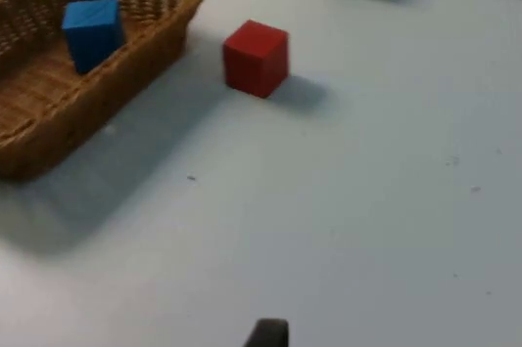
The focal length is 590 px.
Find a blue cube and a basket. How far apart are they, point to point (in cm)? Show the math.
Blue cube: pixel (92, 31), depth ~ 58.6 cm
Basket: pixel (146, 44), depth ~ 56.5 cm
Difference across the image ~ 6.1 cm
Depth difference = 58.6 - 56.5 = 2.1 cm
Total distance = sqrt(difference across the image**2 + depth difference**2) = sqrt(6.1**2 + 2.1**2) = 6.5 cm
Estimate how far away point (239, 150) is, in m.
0.555
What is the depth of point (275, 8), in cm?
71.8
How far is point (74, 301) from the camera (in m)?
0.450
